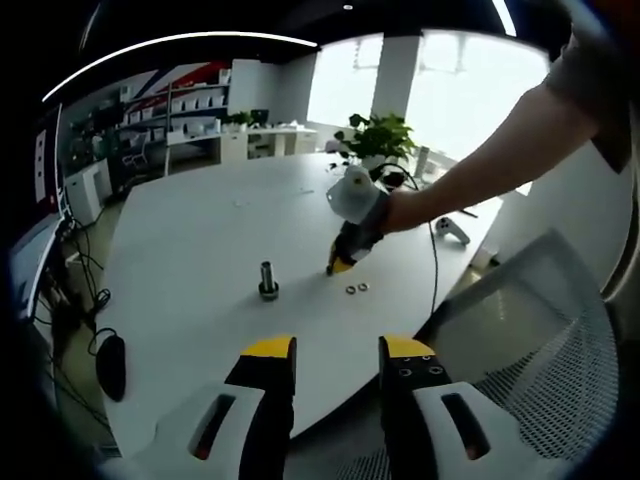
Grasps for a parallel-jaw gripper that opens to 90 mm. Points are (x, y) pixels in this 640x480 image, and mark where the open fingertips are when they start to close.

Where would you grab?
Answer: [[247, 279], [287, 278]]

